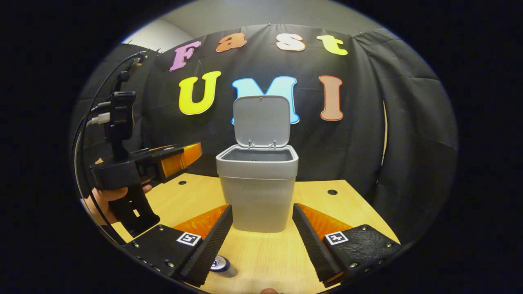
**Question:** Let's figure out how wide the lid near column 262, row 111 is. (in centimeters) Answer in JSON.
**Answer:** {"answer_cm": 19.0}

